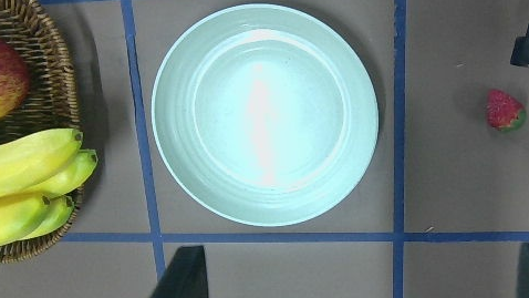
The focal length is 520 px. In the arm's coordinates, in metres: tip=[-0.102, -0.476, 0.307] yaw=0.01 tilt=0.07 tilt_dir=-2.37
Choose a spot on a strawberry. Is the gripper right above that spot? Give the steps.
Strawberry: pixel (506, 111)
Spot straight below the gripper: (363, 88)
Error right in the picture: about 0.119 m
Error up in the picture: about -0.019 m
Picture right, in the arm's axes = (cos(yaw), sin(yaw)) = (cos(0.01), sin(0.01)) = (1.000, 0.010)
Picture up, in the arm's axes = (-sin(yaw), cos(yaw)) = (-0.010, 1.000)
Move = error right * picture right + error up * picture up = 0.119 * (1.000, 0.010) + (-0.019) * (-0.010, 1.000) = (0.119, -0.018) m
New position = tip + move = (-0.102, -0.476) + (0.119, -0.018) = (0.017, -0.494) m
Distance to move = sqrt(0.119^2 + (-0.018)^2) = 0.120 m
Lined up (within 0.02 m)? 0.120 >= 0.02, so no
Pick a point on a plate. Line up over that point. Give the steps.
Plate: pixel (265, 114)
Spot straight below the gripper: (363, 88)
Error right in the picture: about -0.087 m
Error up in the picture: about -0.026 m
Picture right, in the arm's axes = (cos(yaw), sin(yaw)) = (cos(0.01), sin(0.01)) = (1.000, 0.010)
Picture up, in the arm's axes = (-sin(yaw), cos(yaw)) = (-0.010, 1.000)
Move = error right * picture right + error up * picture up = -0.087 * (1.000, 0.010) + (-0.026) * (-0.010, 1.000) = (-0.087, -0.027) m
New position = tip + move = (-0.102, -0.476) + (-0.087, -0.027) = (-0.189, -0.503) m
Distance to move = sqrt((-0.087)^2 + (-0.027)^2) = 0.091 m
Lined up before moving (within 0.02 m)? 0.091 >= 0.02, so no
